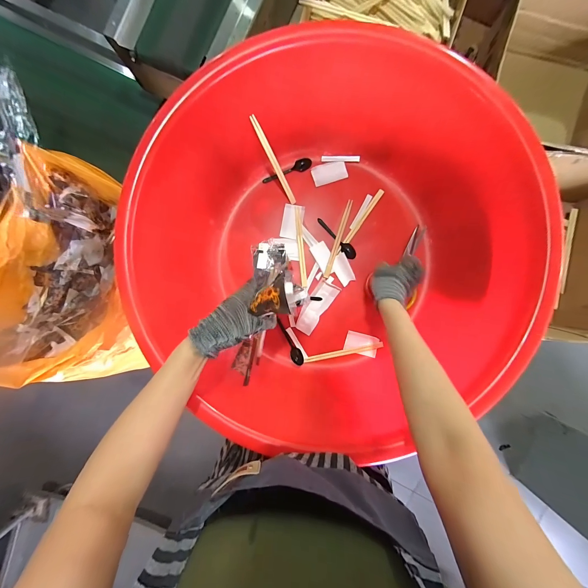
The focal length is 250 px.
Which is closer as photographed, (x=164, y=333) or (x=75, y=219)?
(x=164, y=333)

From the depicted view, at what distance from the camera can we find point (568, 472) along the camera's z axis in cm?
114.0

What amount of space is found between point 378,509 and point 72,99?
1.160 meters

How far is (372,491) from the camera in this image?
0.255 metres

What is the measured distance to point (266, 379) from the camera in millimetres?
556

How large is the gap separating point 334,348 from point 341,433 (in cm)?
20.1

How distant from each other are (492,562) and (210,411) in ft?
1.150

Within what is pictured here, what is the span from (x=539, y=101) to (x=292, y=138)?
0.592 meters

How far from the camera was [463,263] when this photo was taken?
52.1cm

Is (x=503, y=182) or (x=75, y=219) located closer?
(x=503, y=182)

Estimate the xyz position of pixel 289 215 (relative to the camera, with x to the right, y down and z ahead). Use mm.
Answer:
(-11, -187, 602)

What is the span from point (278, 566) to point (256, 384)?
13.68 inches

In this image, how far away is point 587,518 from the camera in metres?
1.045

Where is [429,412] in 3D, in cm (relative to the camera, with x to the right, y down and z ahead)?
(17.5, 15.2, 32.6)

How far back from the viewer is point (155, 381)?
318 millimetres

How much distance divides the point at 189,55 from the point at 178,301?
543 millimetres

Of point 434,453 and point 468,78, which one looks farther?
point 468,78

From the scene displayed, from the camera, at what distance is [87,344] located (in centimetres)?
54.1

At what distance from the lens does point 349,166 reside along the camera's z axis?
0.603 metres

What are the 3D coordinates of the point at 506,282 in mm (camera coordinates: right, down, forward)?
(361, -19, 431)

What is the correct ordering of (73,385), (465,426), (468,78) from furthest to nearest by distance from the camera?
(73,385), (468,78), (465,426)

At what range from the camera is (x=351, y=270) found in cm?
59.5

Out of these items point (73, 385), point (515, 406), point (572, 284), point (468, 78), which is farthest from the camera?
point (73, 385)
